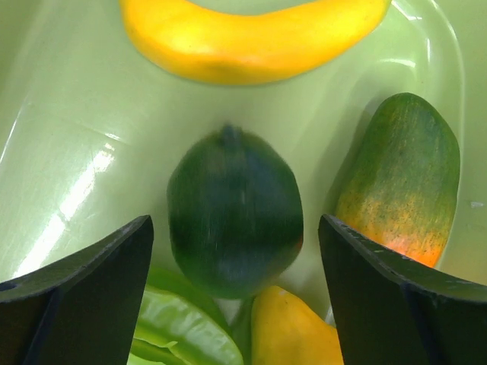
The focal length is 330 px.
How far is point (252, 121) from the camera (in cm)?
19.5
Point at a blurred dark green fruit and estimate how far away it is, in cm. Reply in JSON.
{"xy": [234, 205], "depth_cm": 12.5}
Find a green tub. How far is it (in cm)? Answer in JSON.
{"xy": [11, 137], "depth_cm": 16.1}
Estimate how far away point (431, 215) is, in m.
0.167
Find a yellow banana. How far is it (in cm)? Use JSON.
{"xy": [247, 38], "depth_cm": 15.7}
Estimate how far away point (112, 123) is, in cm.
17.4
